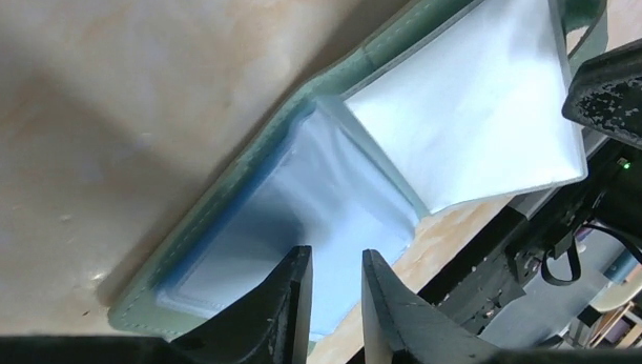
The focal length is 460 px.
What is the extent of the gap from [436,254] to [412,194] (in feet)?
0.285

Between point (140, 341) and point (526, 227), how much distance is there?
0.305 meters

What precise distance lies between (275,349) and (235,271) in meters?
0.056

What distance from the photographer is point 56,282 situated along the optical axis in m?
0.111

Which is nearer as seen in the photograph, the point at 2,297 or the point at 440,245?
the point at 2,297

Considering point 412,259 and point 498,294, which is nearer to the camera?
point 412,259

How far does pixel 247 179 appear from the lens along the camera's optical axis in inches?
4.97

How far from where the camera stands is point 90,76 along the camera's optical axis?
90 mm

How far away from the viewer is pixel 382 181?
0.517 feet

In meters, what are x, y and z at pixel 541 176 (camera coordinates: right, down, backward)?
(0.078, -0.002, -0.158)

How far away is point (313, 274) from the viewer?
0.536 feet

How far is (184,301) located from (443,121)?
9.5 cm

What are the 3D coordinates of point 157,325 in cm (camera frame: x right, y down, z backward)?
(-5.0, 4.4, -13.7)

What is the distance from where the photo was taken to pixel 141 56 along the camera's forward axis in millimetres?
94

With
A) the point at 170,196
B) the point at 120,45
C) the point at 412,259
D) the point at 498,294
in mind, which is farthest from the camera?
the point at 498,294

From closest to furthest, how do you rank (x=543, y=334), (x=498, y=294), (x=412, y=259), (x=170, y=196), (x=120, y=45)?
(x=120, y=45), (x=170, y=196), (x=412, y=259), (x=498, y=294), (x=543, y=334)

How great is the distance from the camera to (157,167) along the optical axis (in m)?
0.110

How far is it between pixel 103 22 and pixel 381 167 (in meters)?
0.094

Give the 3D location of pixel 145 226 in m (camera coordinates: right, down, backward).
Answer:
(-0.045, 0.012, -0.118)

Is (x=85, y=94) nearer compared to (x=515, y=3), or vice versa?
(x=85, y=94)

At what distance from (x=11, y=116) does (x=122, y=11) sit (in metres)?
0.028

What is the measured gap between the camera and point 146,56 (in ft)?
0.310

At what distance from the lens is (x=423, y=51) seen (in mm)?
123
